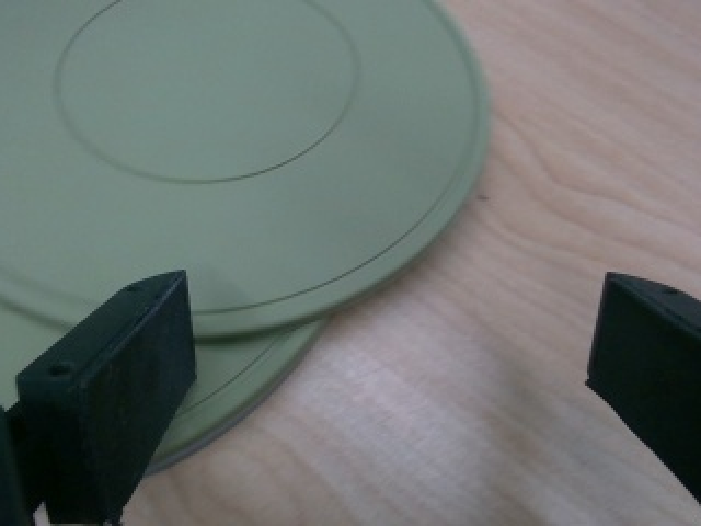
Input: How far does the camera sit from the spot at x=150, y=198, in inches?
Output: about 4.7 inches
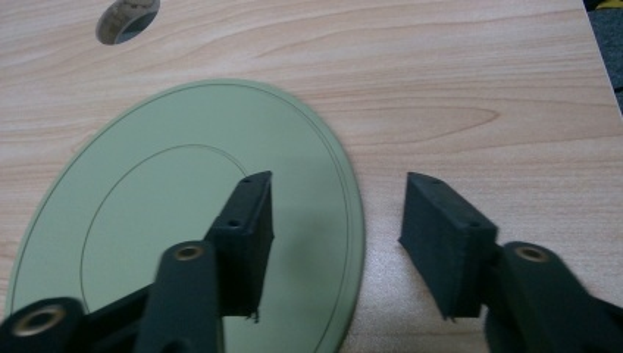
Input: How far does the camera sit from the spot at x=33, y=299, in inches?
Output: about 5.3 inches
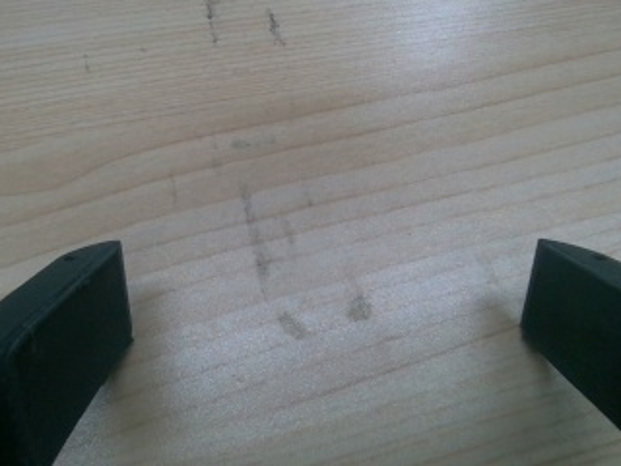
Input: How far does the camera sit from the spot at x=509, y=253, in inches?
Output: about 4.5 inches
